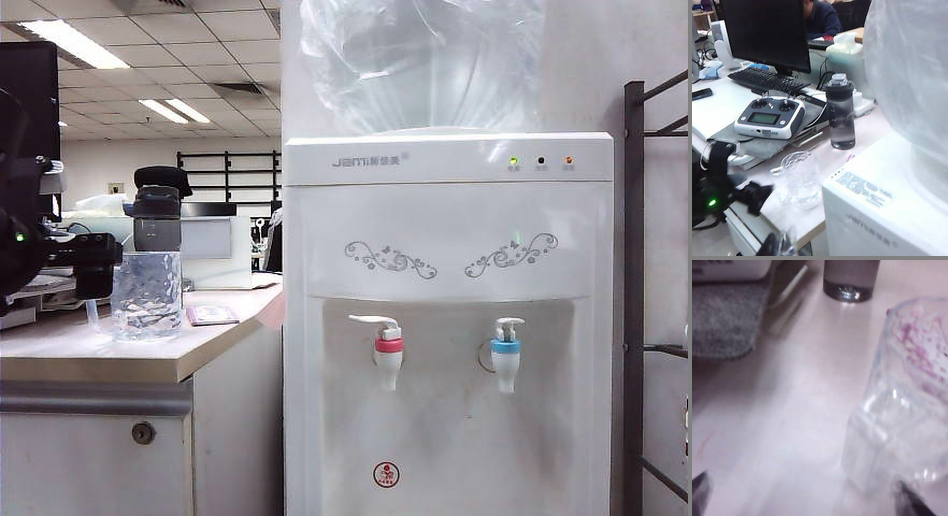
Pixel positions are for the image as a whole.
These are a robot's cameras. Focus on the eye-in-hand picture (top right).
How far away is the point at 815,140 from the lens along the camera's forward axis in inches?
33.38

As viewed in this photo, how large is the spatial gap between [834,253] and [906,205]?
0.480 feet

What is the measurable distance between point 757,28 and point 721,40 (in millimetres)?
414

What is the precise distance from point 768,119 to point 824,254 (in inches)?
14.04

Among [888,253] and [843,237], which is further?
[843,237]

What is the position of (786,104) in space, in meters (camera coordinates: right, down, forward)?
(-0.095, -0.067, 0.791)

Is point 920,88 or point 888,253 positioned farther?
point 888,253

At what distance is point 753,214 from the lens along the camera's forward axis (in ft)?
1.621

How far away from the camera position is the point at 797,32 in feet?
3.022

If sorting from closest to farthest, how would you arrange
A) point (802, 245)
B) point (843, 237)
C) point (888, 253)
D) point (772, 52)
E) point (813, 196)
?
point (888, 253) < point (843, 237) < point (802, 245) < point (813, 196) < point (772, 52)

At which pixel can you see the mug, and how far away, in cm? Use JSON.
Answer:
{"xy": [800, 178], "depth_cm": 67.9}

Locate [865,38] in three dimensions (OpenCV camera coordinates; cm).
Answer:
(4.9, -9.8, 31.1)

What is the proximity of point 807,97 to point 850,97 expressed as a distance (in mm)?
264

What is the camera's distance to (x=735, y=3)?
1.139m

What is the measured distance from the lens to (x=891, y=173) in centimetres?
35.1

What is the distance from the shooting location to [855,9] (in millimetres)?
2594

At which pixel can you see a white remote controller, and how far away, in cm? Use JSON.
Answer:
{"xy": [769, 118], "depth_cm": 74.9}

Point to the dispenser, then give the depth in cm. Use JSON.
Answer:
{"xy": [879, 225], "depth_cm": 29.2}

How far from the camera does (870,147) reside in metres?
0.407

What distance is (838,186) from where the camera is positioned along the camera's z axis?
34.0 cm
